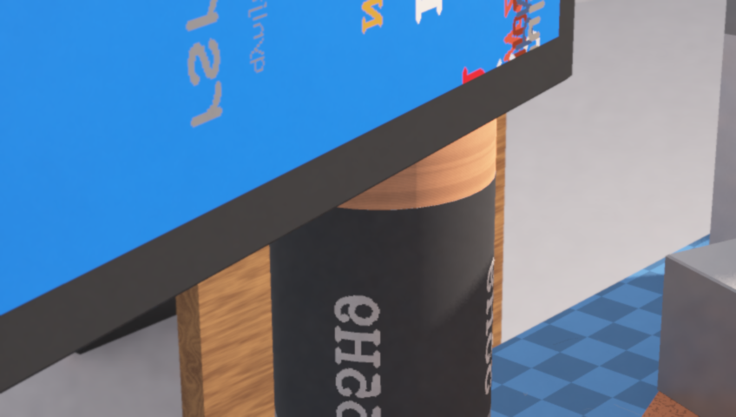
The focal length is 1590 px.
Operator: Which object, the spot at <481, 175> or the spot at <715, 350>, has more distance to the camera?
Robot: The spot at <715, 350>
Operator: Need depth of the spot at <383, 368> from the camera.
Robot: 15.5 inches
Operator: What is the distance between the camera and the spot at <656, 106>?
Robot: 130.1 inches
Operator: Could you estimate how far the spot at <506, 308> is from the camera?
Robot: 92.6 inches
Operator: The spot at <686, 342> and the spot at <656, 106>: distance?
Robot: 112.8 inches
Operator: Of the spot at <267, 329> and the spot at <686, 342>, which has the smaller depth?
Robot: The spot at <686, 342>
